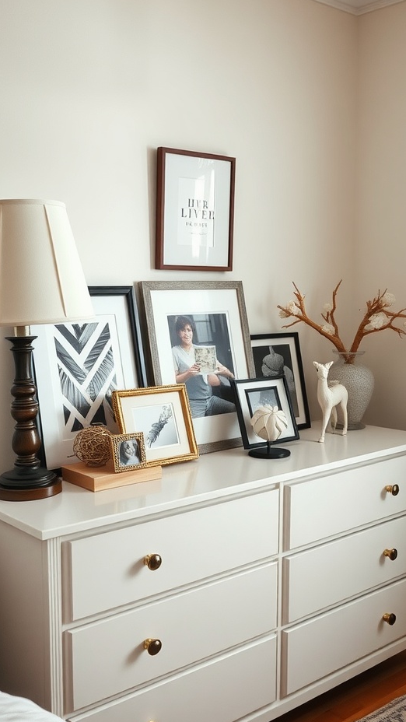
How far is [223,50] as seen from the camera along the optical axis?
252cm

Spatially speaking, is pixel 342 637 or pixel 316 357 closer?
pixel 342 637

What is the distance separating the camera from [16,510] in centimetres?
170

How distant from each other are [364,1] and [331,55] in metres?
0.27

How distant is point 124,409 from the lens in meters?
2.08

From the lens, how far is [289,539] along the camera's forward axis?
6.92ft

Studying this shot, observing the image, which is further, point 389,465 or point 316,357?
point 316,357

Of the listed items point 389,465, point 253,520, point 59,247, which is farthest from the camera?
point 389,465

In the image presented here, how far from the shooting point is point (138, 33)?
2.27 m

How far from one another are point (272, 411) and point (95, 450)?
0.59 metres

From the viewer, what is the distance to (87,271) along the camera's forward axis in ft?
7.21

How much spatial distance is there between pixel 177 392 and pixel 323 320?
970mm

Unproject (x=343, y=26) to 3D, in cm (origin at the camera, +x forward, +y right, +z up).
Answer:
(294, 57, 135)

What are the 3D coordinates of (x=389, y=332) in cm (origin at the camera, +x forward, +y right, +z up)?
(297, 76, 12)

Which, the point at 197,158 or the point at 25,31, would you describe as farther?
the point at 197,158

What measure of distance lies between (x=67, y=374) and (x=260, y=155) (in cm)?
116

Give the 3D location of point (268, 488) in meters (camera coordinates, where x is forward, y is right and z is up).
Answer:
(2.06, 0.19, -0.36)

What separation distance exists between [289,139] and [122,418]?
1.36 m

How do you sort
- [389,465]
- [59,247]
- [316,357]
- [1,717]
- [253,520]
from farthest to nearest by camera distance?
[316,357]
[389,465]
[253,520]
[59,247]
[1,717]

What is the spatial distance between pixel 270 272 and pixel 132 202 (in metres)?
0.67

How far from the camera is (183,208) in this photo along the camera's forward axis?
7.92 ft

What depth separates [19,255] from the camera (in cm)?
165

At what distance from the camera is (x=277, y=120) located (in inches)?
107
